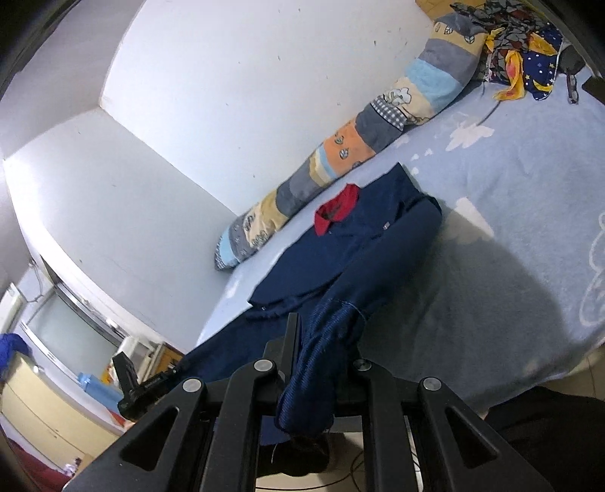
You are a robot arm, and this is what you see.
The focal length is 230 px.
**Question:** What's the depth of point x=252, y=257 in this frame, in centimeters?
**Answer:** 119.0 cm

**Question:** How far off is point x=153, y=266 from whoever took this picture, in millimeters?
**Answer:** 1078 mm

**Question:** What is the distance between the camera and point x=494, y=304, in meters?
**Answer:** 0.190 m

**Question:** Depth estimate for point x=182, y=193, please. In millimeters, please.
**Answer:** 1432 mm

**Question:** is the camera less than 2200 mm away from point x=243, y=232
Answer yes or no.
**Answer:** yes

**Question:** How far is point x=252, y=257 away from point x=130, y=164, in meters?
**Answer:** 1.156 m

